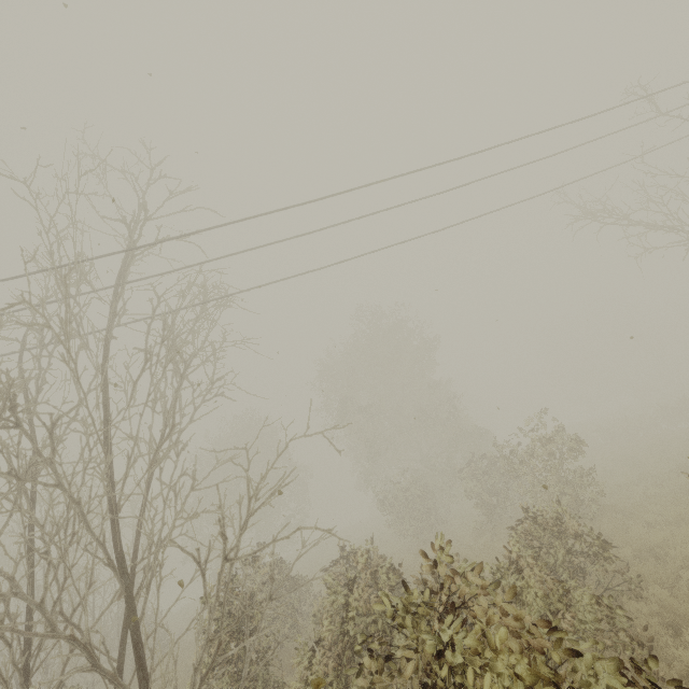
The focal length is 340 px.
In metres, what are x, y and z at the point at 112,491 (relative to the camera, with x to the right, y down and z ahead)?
(-4.22, 2.68, 6.27)

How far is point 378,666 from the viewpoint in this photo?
3654mm

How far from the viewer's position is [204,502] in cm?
3241

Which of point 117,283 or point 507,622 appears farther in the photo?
point 117,283

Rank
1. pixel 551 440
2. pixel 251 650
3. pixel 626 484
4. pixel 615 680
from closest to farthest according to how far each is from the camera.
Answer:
pixel 615 680 → pixel 251 650 → pixel 551 440 → pixel 626 484

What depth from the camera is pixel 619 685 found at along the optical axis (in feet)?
9.53

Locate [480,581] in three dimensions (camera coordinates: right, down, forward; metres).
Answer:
(1.41, 2.45, 3.56)

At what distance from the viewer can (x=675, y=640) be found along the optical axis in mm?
6090

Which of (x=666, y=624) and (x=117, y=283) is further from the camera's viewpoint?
(x=117, y=283)

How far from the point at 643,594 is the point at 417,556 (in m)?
11.7

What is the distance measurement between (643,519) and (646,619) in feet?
19.7

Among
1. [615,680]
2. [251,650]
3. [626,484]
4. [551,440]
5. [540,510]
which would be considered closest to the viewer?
[615,680]

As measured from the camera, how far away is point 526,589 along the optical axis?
18.4 ft

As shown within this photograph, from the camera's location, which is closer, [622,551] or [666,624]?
[666,624]

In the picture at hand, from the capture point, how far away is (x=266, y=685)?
24.3 ft

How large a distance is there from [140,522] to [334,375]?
24.9 meters

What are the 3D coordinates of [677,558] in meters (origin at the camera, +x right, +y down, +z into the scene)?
(7.51, 4.81, 7.76)

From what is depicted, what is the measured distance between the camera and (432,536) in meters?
21.0

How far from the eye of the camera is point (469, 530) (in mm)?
18031

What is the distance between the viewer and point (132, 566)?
6465 mm
